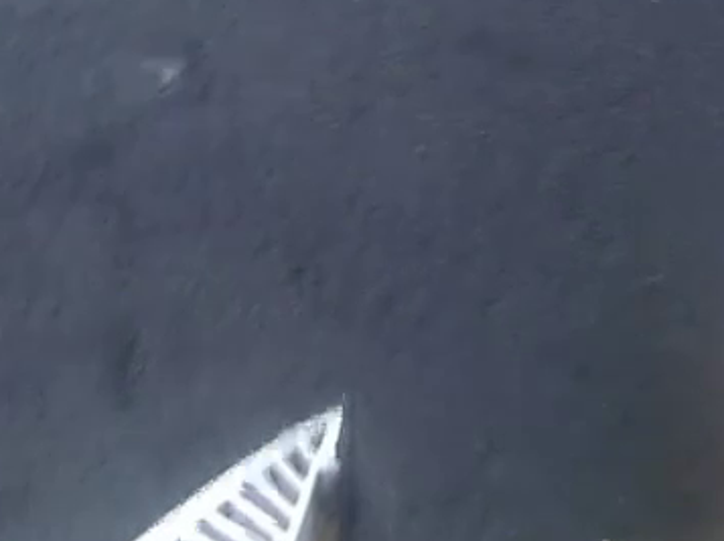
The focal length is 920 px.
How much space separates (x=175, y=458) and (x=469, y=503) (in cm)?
8.4

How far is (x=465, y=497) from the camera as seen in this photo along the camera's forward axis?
0.25 m

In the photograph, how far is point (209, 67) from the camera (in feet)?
1.01

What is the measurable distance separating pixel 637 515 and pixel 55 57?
0.23 meters

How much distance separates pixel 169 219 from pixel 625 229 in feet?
0.46

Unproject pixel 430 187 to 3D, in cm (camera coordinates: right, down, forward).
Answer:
(2.1, -2.6, 28.6)

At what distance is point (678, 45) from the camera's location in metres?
0.29

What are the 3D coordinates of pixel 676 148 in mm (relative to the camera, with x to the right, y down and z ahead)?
(98, -38, 281)

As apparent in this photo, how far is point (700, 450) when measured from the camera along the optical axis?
0.25 meters

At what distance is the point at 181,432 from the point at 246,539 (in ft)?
0.55

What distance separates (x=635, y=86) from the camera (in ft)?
0.95

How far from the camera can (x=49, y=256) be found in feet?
0.96

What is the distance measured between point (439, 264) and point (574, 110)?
2.65 inches

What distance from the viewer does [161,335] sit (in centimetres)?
27.9

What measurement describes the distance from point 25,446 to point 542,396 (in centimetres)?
14.8

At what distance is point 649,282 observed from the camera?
10.54 inches

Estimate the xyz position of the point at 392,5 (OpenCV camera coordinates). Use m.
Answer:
(0.010, -0.089, 0.309)

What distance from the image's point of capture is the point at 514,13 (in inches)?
11.96
